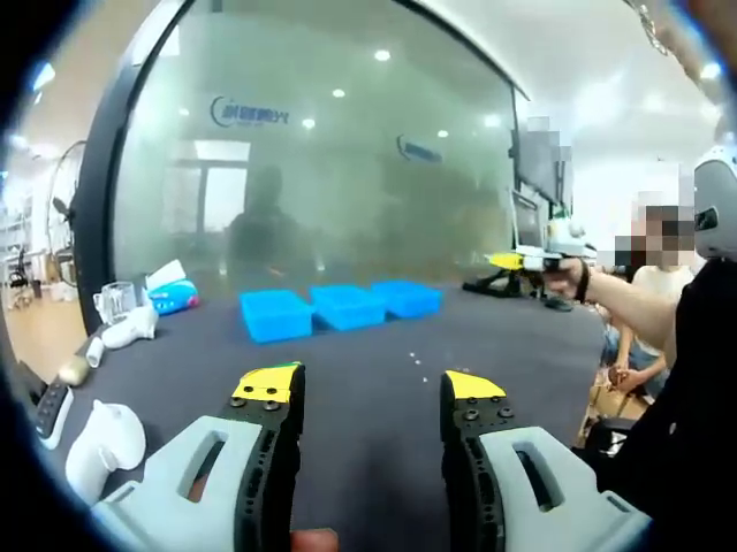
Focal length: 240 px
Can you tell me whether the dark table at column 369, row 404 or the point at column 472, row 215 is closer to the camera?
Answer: The dark table at column 369, row 404 is closer to the camera.
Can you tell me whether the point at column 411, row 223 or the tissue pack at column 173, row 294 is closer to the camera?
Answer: The tissue pack at column 173, row 294 is closer to the camera.
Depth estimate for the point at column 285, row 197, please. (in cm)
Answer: I'd estimate 63.3 centimeters.
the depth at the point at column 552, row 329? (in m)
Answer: 0.451 meters, roughly.
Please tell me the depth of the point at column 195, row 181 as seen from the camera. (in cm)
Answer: I'd say 48.1 centimeters.
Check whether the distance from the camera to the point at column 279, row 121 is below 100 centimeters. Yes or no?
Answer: yes
